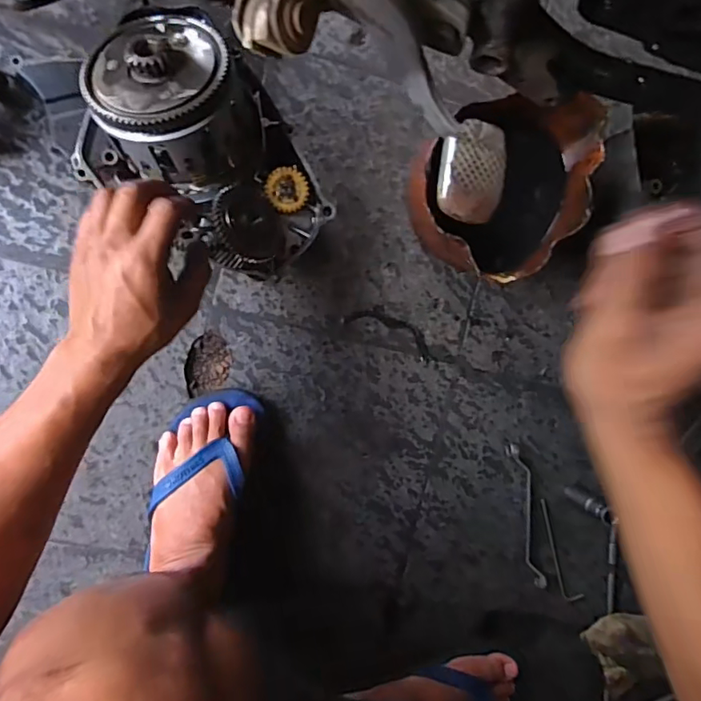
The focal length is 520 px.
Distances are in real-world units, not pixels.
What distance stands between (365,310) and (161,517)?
319mm

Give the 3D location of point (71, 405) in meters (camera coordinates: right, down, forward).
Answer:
(-0.192, 0.038, 0.353)

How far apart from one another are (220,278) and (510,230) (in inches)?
13.92

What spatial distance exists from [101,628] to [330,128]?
522 millimetres

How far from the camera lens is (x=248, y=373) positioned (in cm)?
59.1

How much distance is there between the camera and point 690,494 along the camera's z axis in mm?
292

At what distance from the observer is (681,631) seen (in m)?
0.311

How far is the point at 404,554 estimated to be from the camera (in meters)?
0.636

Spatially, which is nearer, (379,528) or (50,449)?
(50,449)

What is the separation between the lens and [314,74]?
1.886ft

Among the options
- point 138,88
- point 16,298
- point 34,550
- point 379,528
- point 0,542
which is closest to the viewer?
point 0,542

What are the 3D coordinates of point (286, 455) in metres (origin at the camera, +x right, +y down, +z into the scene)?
(-0.077, 0.125, 0.611)

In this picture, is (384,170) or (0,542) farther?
(384,170)

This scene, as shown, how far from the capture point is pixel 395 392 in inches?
24.37

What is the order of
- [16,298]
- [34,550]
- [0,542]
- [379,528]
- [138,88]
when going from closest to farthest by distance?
[0,542] < [34,550] < [138,88] < [16,298] < [379,528]

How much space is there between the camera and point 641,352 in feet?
0.859

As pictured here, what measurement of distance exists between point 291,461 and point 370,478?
9.7 centimetres

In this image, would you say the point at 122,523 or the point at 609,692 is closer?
the point at 122,523

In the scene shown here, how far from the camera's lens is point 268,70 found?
564mm

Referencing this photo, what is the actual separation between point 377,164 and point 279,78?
141 millimetres

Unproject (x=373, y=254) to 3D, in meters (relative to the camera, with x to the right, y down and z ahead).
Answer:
(0.027, -0.111, 0.602)

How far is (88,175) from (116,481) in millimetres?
327

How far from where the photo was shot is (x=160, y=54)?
1.325 ft
